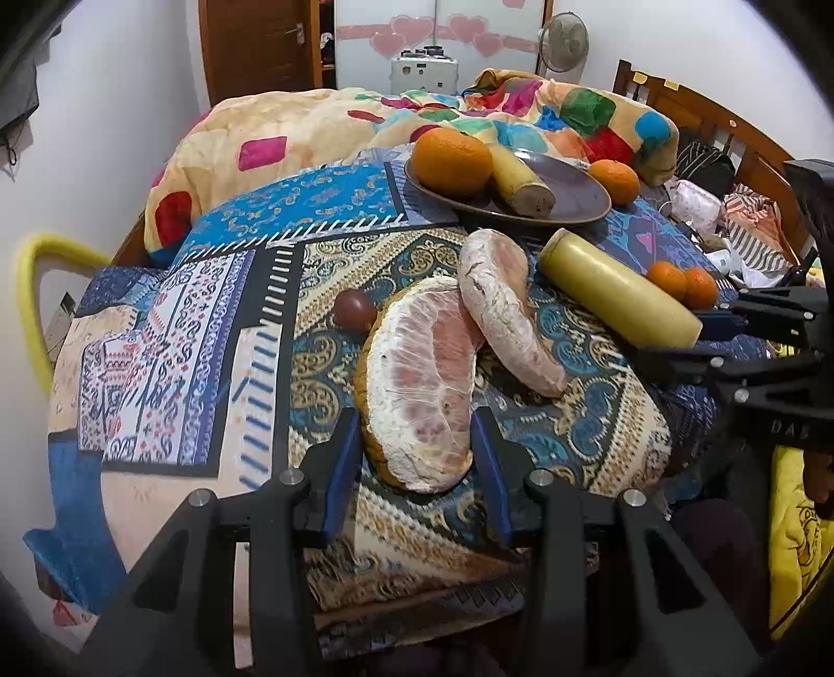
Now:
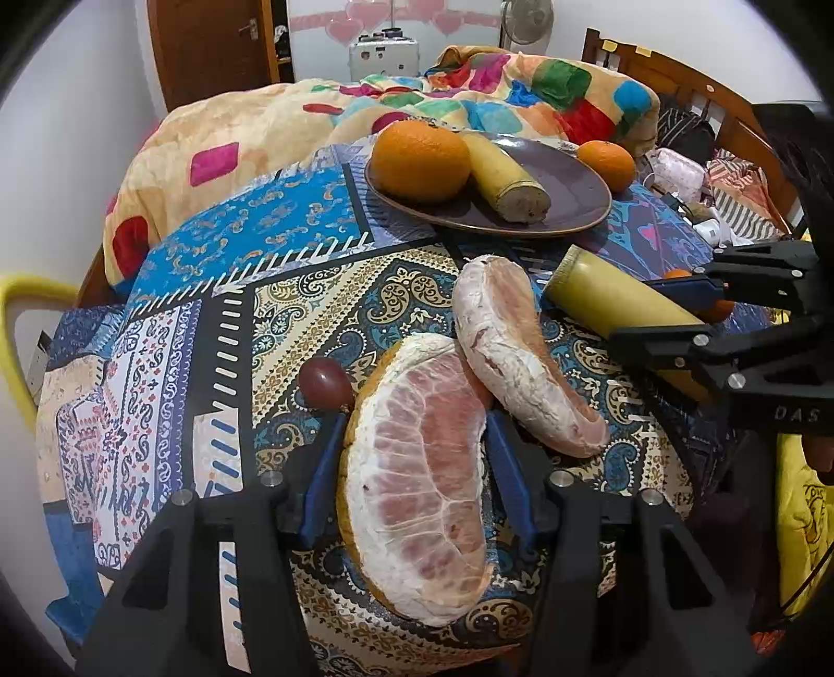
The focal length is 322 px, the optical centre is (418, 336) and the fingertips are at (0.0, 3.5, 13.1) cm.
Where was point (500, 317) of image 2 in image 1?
[493, 262]
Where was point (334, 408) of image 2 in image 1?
[364, 326]
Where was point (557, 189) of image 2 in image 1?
[563, 193]
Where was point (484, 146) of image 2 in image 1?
[506, 154]
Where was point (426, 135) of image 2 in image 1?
[457, 140]
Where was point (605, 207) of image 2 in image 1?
[603, 210]
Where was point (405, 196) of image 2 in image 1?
[436, 187]
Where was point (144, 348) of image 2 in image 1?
[197, 281]
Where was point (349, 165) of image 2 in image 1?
[390, 163]
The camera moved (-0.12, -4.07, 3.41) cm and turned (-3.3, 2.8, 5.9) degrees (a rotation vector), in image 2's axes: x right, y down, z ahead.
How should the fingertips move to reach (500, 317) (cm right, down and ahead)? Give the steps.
Match in image 1: (493, 262)
Lens distortion: small
With the camera's turn undone = (493, 262) rotated by (3.3, -2.8, -5.9) degrees = (469, 236)
Disparity in y = 236 - 317 = -81 px
Pixels from centre = 236 - 336 = -100 px
Depth = (focal length × move down - pixels from centre × move ahead) / disparity = (322 × (-4.07) - (-100) × 3.41) / (-81) = (-1310.54 - (-341)) / (-81) = -969.54 / (-81) = 12.0 cm
Right of the camera = (x - centre x) × depth / focal length = (500 - 418) × 12.0 / 322 = 3.1 cm
Down from the camera = (y - centre y) × depth / focal length = (317 - 336) × 12.0 / 322 = -0.7 cm
From the fingertips = (right, down, depth) - fingertips = (3.1, -0.7, 12.0) - (0.0, 3.5, 13.1) = (3.1, -4.2, -1.1) cm
Between the fingers? no
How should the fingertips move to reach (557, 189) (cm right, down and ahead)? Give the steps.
Match in image 1: (563, 193)
Lens distortion: too large to triangulate
Estimated depth ≈ 22.9 cm
Right of the camera ≈ 11.6 cm
Down from the camera ≈ -12.2 cm
From the fingertips = (right, down, depth) - fingertips = (11.6, -12.2, 22.9) - (0.0, 3.5, 13.1) = (11.6, -15.7, 9.8) cm
Between the fingers? no
